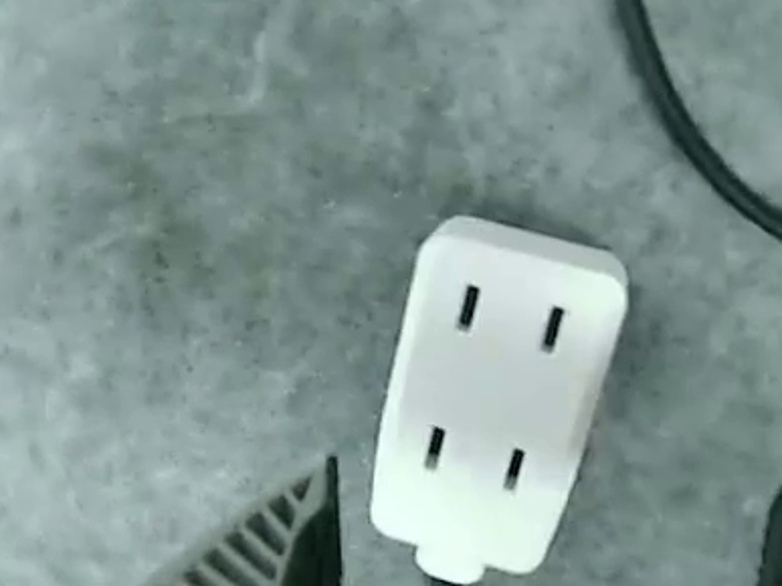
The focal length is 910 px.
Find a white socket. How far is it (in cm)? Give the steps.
Pixel: (500, 393)
Edges: (445, 581), (534, 232)
Size in the image = √((534 − 445)² + (581 − 232)²) = 360 px
Real size ≈ 5.6 cm
Depth = focal length × real size / size in the image = 910 × 5.6 / 360 = 14.2 cm
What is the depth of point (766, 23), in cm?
13.4
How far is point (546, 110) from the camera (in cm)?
14.2
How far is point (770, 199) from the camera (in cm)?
13.8
